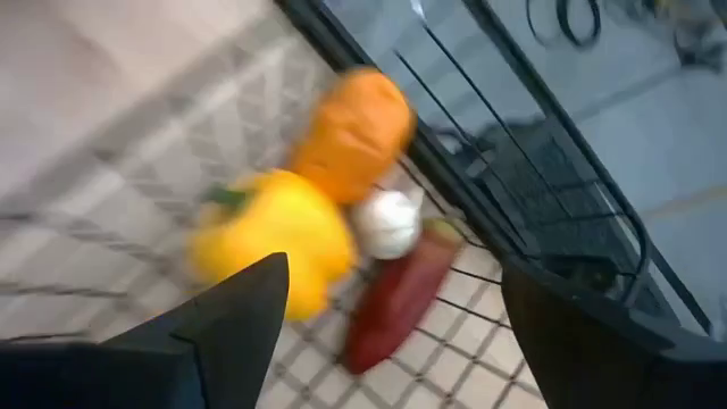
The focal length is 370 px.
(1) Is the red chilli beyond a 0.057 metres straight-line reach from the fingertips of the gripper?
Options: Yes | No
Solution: Yes
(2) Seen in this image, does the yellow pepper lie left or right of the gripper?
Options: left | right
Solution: left
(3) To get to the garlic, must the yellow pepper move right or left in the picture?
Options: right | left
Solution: right
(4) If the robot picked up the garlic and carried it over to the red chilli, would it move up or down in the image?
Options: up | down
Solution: down
